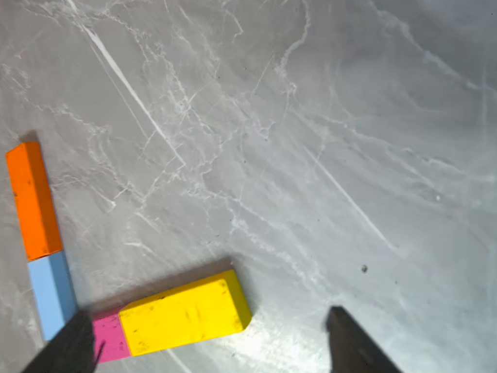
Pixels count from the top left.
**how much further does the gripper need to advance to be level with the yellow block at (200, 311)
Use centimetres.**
7.1 cm

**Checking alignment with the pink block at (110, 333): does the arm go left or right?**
left

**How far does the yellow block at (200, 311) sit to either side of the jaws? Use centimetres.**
0.8 cm left

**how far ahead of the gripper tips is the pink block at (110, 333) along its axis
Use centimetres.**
8.8 cm

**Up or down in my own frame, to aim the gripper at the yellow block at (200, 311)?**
down

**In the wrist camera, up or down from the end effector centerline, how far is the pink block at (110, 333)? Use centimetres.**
13.0 cm down

